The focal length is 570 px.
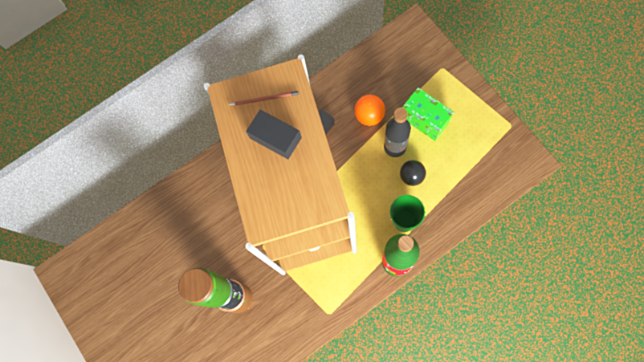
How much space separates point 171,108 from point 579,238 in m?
1.455

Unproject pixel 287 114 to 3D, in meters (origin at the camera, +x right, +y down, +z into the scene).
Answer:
(-0.065, -0.124, 1.062)

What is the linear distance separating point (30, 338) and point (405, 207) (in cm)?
91.0

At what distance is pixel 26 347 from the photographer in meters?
1.216

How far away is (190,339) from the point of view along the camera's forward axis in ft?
4.631

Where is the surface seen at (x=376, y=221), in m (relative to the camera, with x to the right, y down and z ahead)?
(0.138, 0.102, 1.454)

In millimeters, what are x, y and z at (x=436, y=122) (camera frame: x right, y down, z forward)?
(286, -147, 1430)

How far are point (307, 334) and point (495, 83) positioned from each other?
1297 millimetres

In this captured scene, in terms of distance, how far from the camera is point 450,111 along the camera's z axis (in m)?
1.435

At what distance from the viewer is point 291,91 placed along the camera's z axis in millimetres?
1073

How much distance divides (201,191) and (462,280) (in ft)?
3.300

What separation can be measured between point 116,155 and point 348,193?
0.658 m

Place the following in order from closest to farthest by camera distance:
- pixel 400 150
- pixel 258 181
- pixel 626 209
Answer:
pixel 258 181, pixel 400 150, pixel 626 209

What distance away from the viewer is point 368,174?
1487 mm

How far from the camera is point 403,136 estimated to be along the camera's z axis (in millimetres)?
1354

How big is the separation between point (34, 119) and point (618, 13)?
233.8 cm

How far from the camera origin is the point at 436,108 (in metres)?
1.439

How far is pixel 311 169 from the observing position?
103.1cm

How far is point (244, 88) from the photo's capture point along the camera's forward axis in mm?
1081

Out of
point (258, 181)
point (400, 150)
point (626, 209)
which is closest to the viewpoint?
point (258, 181)

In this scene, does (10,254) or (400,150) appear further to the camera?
(10,254)

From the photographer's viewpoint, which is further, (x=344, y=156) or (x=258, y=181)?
(x=344, y=156)
